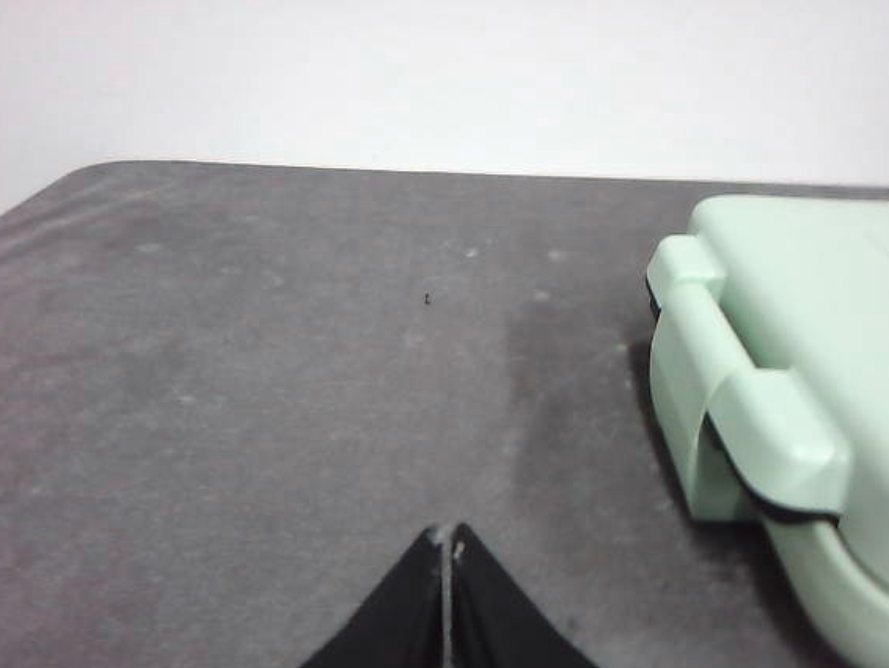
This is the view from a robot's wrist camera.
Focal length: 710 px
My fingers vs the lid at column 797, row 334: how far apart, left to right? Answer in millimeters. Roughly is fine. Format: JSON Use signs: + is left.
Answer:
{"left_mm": -125}
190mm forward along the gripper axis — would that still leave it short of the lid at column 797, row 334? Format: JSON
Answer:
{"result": false}
